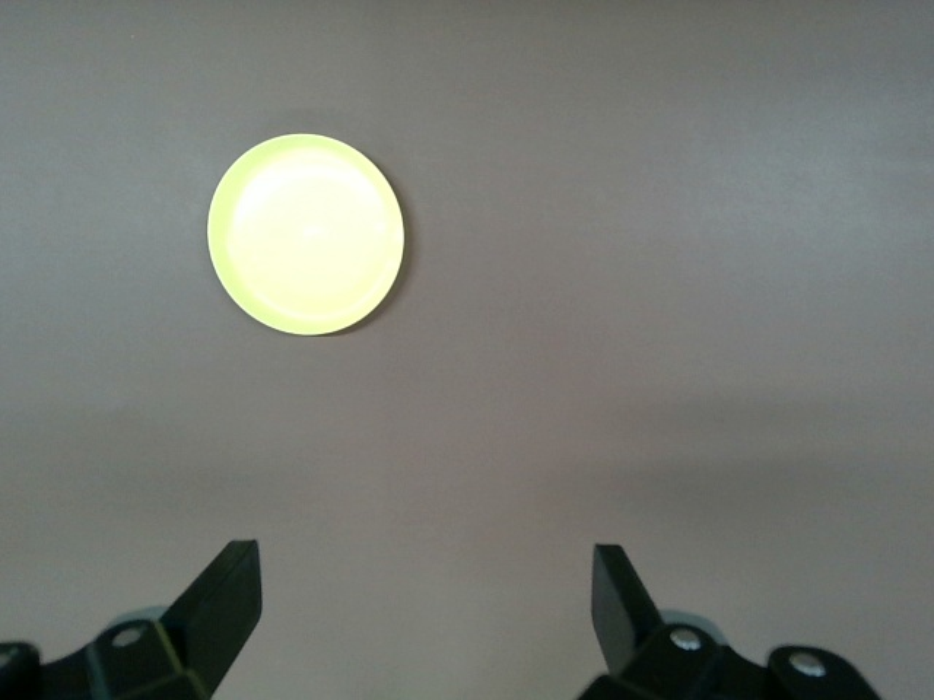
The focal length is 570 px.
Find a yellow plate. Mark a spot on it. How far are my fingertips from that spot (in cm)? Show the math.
Where the fingertips would meet: pixel (433, 557), depth ≈ 16.4 cm
Yellow plate: pixel (307, 239), depth ≈ 54.3 cm
Ahead = object depth - fingertip depth = 54.3 - 16.4 = 37.9 cm
Right of the fingertips ≈ -14.7 cm
Down from the fingertips ≈ -16.8 cm
Straight-line distance = √(ahead² + right² + down²) = √(37.9² + (-14.7)² + (-16.8)²) = 44.0 cm
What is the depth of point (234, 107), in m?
0.532
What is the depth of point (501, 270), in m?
0.546
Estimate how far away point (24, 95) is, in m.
0.533
